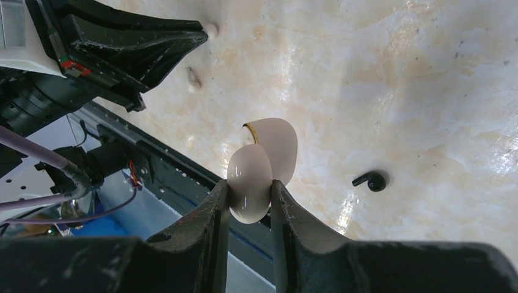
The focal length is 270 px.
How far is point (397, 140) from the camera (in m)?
0.212
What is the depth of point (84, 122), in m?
0.660
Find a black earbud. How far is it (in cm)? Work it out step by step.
Position in the image: (376, 182)
Edge pixels: (359, 177), (385, 184)
Size in the image = sqrt((385 - 359)**2 + (184 - 177)**2) = 27 px
Real size ~ 2.3 cm
Depth = focal length * real size / size in the image = 270 * 2.3 / 27 = 23.0 cm
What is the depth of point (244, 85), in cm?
28.7
